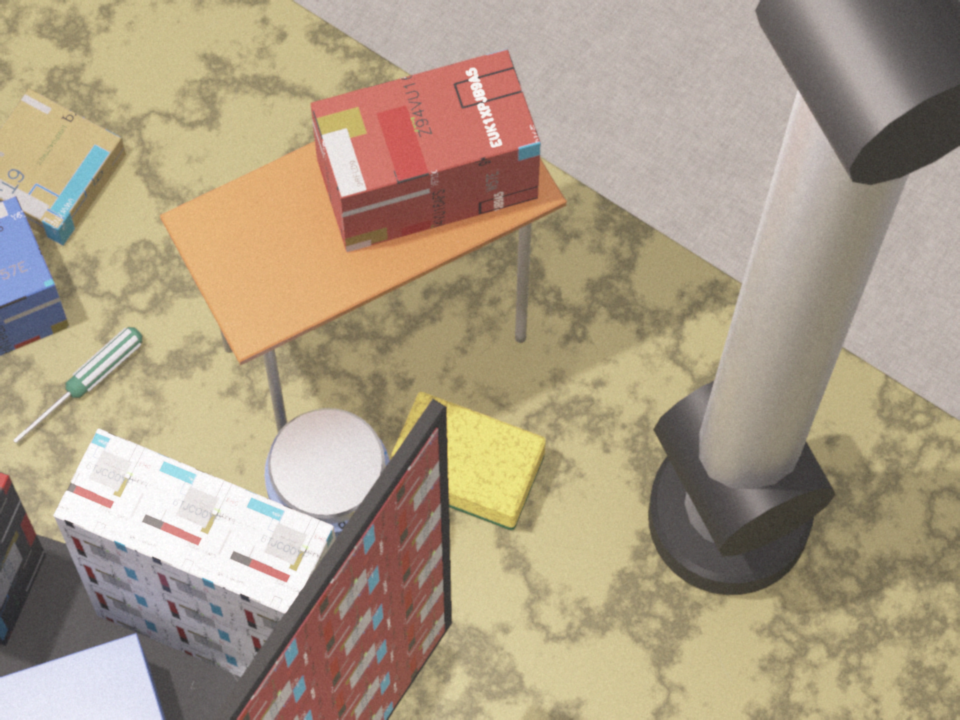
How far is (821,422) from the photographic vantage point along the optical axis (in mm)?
1882

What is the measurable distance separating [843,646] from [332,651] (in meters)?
0.524

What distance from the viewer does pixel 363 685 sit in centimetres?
152.6

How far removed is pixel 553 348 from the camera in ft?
6.237

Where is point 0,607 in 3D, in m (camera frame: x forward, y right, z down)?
(1.779, -0.300, 0.155)

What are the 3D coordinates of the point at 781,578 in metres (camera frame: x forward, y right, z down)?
(1.838, 0.195, 0.141)

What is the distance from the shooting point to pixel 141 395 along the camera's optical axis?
6.194 ft

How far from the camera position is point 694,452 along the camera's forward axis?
172.8cm

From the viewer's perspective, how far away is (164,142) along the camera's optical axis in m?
1.956

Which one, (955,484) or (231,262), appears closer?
(231,262)

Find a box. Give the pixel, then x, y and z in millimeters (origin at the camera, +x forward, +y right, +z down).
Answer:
[185, 552], at (1632, -169, 110)

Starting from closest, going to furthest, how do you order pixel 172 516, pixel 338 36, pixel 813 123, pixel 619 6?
pixel 813 123 < pixel 172 516 < pixel 338 36 < pixel 619 6

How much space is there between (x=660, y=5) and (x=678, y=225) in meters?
0.257

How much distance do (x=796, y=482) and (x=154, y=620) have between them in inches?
16.08

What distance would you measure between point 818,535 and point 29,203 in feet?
1.867

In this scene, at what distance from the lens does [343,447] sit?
174.3 cm

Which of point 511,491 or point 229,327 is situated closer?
point 229,327

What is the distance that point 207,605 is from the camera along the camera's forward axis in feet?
5.514
